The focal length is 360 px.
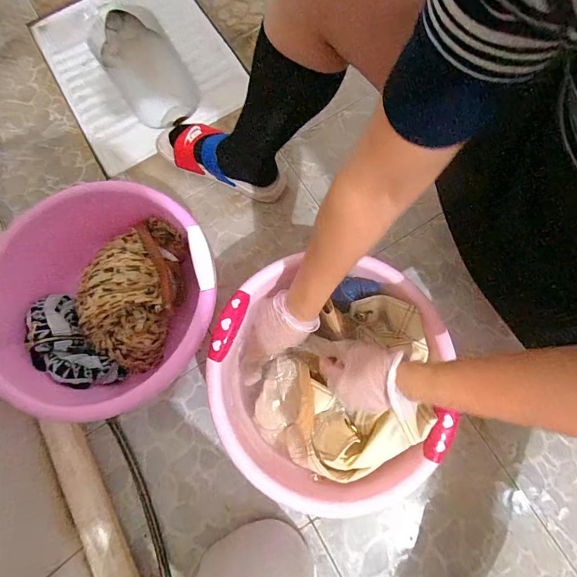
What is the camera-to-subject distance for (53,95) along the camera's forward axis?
75.6 centimetres

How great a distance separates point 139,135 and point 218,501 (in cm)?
70.2

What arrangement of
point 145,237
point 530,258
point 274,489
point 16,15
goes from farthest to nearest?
point 16,15 → point 145,237 → point 274,489 → point 530,258

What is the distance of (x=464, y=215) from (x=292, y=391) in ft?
1.073

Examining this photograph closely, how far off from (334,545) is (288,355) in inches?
12.26

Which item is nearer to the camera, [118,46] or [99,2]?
[99,2]

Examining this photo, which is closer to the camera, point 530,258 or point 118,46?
point 530,258

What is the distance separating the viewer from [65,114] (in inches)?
29.39

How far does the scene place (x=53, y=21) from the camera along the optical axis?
78.7cm

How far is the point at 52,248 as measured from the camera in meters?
0.562

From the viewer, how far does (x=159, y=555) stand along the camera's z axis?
60.8 centimetres

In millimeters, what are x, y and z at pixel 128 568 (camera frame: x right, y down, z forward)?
(-228, 392, 561)

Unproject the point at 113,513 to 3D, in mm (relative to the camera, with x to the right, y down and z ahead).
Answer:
(-263, 331, 582)

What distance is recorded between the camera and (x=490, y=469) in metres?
0.635

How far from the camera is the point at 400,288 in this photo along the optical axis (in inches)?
20.54

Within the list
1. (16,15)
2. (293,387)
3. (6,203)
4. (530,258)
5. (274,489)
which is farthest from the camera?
(16,15)

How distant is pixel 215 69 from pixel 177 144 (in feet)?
0.790

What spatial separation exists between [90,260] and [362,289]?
45.3 cm

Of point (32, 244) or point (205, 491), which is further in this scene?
point (205, 491)

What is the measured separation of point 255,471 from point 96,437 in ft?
0.975

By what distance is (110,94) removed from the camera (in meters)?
0.765

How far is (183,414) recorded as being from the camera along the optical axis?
2.081ft

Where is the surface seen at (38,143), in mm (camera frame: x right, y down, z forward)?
(-529, -311, 732)
